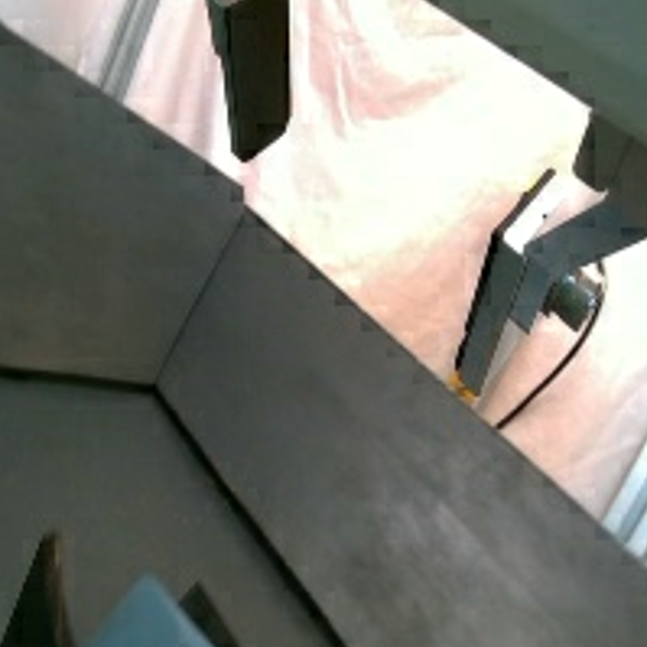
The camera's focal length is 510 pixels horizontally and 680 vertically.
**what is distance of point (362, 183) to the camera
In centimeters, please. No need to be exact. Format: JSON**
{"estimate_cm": 68}

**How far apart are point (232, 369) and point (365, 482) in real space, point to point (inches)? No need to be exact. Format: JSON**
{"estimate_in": 6}

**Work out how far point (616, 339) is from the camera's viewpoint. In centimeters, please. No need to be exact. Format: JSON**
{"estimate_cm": 50}

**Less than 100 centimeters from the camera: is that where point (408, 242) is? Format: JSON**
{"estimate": true}

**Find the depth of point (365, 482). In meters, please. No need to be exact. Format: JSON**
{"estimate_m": 0.42}

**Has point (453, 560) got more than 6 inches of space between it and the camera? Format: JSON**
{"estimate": true}

